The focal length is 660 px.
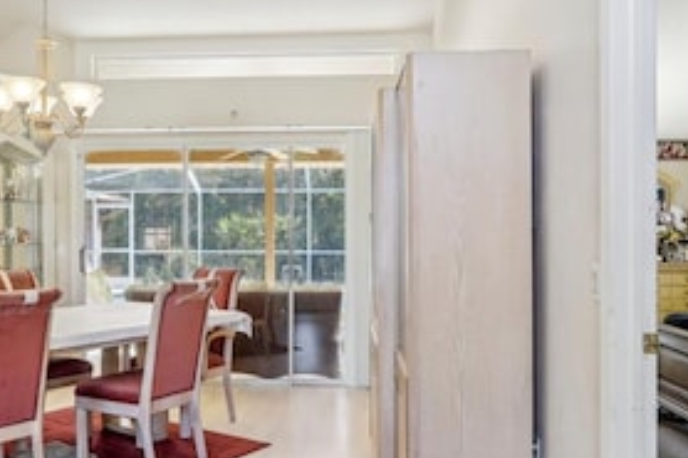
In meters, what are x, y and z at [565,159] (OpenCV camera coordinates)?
(0.71, -0.22, 2.26)

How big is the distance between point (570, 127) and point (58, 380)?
9.38 feet

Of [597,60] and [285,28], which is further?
[285,28]

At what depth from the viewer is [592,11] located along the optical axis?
2.04 meters

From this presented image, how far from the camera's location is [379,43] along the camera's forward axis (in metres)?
5.71

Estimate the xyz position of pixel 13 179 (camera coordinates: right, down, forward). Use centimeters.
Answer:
(-277, -41, 532)

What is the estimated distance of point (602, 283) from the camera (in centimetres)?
189

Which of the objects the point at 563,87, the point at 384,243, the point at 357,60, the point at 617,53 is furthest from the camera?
the point at 357,60

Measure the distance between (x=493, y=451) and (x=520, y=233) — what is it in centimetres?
79

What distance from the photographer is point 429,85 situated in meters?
2.43

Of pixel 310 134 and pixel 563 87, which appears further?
pixel 310 134

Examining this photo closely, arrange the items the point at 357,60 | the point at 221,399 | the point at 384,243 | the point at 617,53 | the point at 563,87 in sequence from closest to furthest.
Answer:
the point at 617,53, the point at 563,87, the point at 384,243, the point at 221,399, the point at 357,60

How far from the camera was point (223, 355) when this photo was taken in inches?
168

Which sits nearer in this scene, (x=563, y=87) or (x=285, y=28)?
(x=563, y=87)

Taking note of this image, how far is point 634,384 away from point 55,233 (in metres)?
4.83

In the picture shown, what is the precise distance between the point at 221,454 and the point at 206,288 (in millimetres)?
980

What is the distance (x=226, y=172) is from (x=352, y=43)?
1525 millimetres

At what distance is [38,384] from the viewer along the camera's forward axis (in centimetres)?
274

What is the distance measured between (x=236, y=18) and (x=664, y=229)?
4.87 metres

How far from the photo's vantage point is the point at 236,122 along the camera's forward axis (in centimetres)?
551

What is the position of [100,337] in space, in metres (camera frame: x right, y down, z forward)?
(-1.22, 0.54, 3.18)

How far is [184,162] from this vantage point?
5.50 metres

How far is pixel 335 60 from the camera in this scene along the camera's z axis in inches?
225
